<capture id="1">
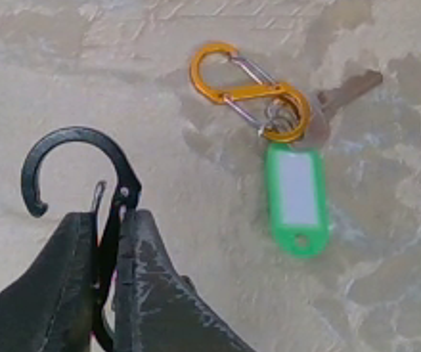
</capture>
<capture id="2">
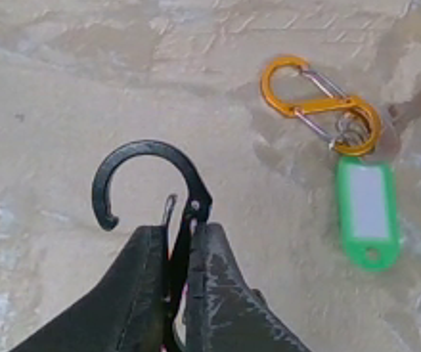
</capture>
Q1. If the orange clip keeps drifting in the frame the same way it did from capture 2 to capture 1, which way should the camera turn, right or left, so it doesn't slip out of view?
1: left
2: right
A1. 1

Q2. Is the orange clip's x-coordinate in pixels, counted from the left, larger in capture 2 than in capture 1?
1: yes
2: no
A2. 1

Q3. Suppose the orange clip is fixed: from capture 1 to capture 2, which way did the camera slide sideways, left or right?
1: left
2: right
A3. 1

